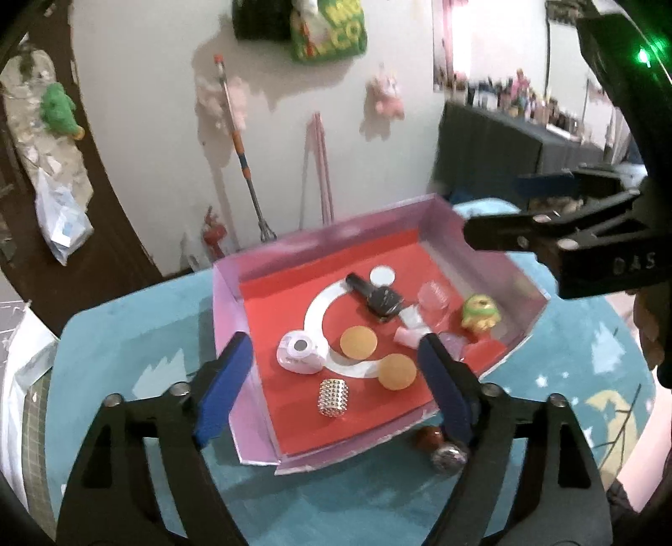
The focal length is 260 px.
please estimate depth for the pink-walled tray at x=229, y=303
[mm] A rough figure will do.
Answer:
The camera is 285 mm from the pink-walled tray at x=229, y=303.
Which is the far one, the white round case at x=300, y=352 or the studded silver cylinder at x=332, y=397?
Answer:
The white round case sits farther back.
Give the range difference of the black nail polish bottle at x=378, y=295 relative to the green toy at x=481, y=313. [mm] A rough figure will do.
Answer:
Depth difference is 49 mm.
How far back from the lens is the pink polish bottle at x=410, y=336, in mm? A rough figure will do.
Answer:
256 mm or so.
What's the camera's distance to the spot at pixel x=372, y=109, in mm? A rough figure will do.
Answer:
It's 1119 mm away.
